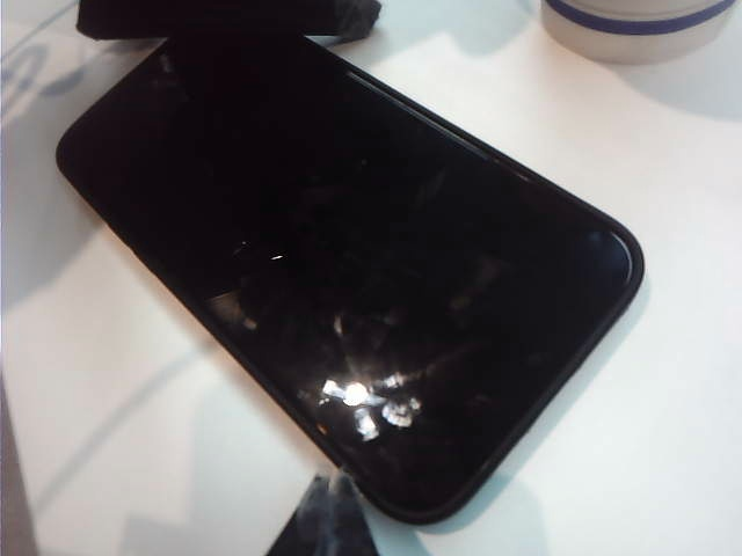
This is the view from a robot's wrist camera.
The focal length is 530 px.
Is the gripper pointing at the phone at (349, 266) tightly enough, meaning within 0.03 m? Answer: yes
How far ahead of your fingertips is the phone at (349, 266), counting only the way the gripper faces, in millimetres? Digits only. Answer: 51
